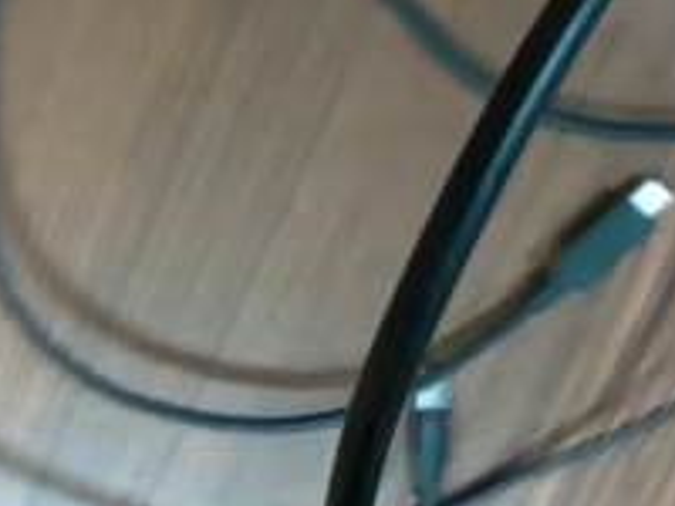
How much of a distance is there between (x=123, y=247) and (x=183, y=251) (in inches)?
0.61

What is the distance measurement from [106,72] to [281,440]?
0.101 meters

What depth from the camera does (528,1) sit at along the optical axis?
0.814ft

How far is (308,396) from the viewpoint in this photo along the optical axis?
27.6 centimetres

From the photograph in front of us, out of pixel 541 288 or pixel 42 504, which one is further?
pixel 42 504

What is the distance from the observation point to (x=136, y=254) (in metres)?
0.273

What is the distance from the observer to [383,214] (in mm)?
263

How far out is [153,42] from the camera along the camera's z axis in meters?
0.260

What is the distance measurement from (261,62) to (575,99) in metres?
0.074

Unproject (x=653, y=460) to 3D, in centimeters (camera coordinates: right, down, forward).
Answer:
(7.6, 5.0, 26.9)

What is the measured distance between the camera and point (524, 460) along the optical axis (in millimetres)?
273

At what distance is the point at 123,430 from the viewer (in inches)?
11.16

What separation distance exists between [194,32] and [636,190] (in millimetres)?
111

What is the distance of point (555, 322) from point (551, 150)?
0.136ft

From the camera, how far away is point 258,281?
0.888ft

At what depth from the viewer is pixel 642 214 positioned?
25.4 centimetres

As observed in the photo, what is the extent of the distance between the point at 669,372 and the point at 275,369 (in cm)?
9.5

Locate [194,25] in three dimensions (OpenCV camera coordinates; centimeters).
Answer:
(-3.4, -5.5, 25.8)

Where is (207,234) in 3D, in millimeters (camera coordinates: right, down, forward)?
(-32, -5, 270)
